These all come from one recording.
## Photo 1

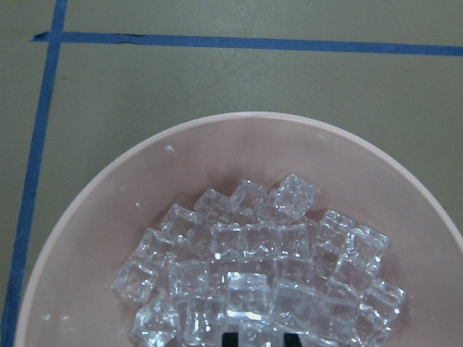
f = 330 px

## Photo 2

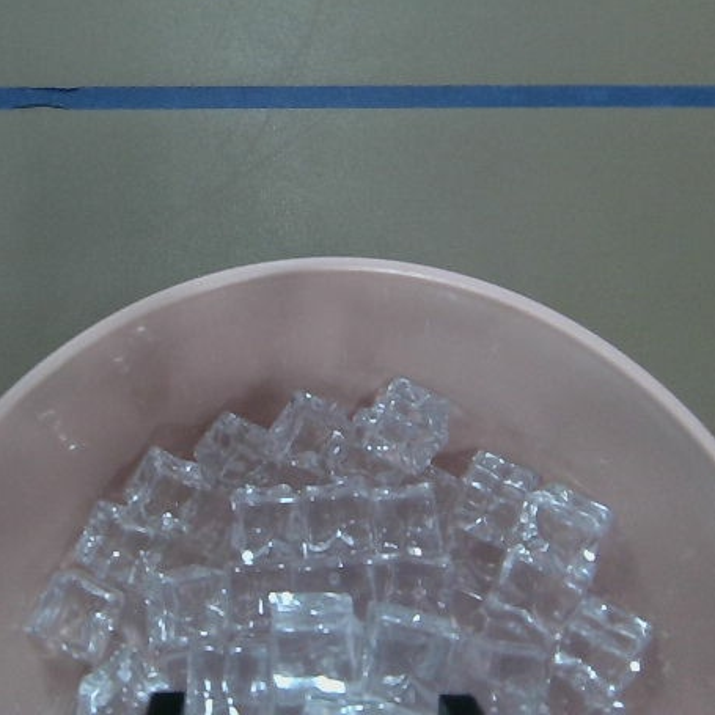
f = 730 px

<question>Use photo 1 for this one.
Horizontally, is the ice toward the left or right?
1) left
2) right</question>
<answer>1</answer>
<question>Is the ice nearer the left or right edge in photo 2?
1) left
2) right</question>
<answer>1</answer>
